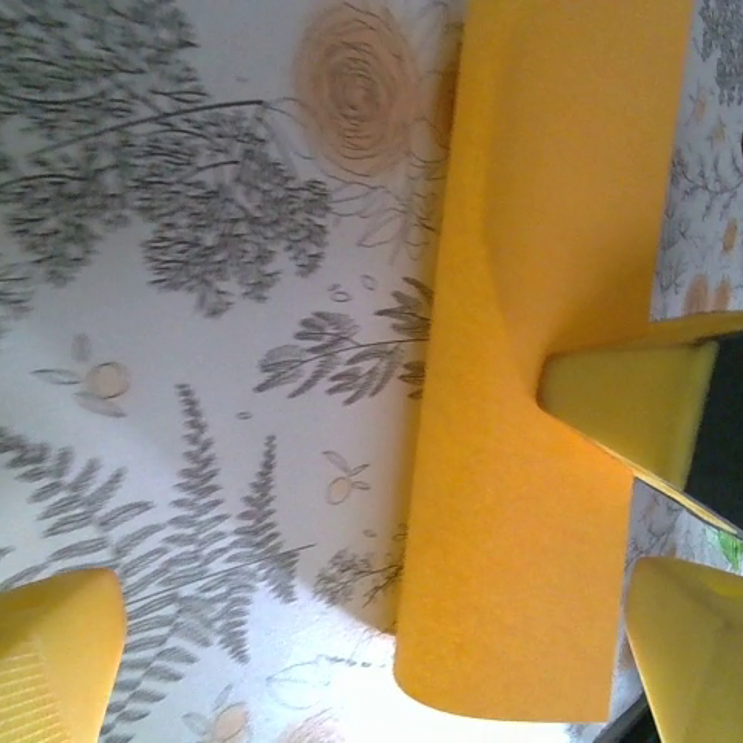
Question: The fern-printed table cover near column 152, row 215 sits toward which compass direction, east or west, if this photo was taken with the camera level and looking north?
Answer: west

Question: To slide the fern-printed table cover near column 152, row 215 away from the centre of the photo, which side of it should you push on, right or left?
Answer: right

